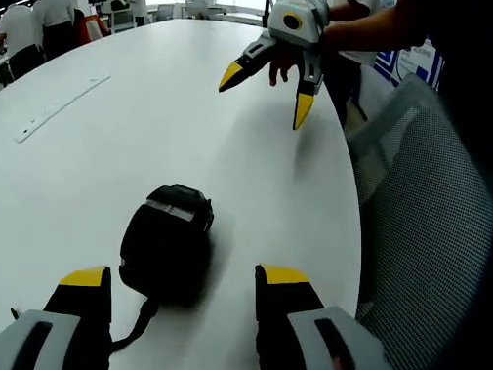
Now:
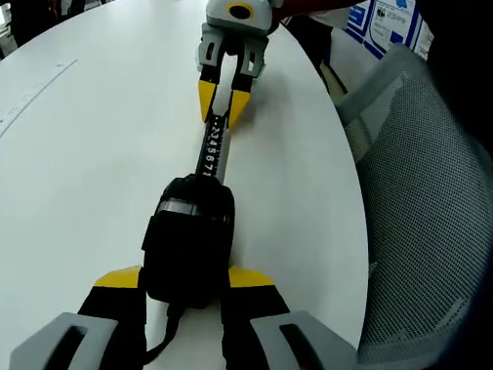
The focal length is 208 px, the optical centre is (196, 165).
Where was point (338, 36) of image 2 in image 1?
[367, 73]
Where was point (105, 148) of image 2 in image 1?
[124, 157]
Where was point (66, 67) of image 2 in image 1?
[102, 81]
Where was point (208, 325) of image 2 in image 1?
[181, 329]
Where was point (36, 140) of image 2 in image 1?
[64, 140]
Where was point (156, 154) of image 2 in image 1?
[167, 167]
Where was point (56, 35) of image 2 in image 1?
[96, 49]
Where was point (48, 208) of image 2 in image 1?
[63, 199]
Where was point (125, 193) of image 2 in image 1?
[133, 197]
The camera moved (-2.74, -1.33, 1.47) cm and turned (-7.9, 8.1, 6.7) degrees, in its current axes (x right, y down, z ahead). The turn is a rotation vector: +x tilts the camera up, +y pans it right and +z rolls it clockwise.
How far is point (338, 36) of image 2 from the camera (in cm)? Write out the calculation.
In image 1: (367, 73)
Lens distortion: too large to triangulate
Estimated depth ≈ 181.5 cm
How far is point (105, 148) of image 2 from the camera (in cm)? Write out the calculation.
In image 1: (124, 157)
Lens distortion: too large to triangulate
Estimated depth ≈ 23.9 cm
